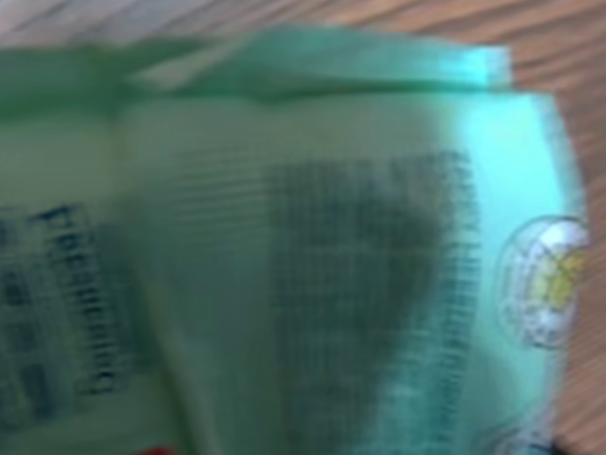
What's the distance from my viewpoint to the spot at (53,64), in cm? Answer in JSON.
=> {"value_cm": 14.0}
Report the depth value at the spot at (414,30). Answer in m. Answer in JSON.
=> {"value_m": 0.170}
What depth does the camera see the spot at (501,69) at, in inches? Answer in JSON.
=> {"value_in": 7.1}
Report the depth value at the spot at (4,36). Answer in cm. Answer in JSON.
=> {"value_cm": 13.5}
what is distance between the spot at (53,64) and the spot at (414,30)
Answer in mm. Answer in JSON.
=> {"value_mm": 101}
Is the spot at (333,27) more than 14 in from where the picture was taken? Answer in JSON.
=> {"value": false}
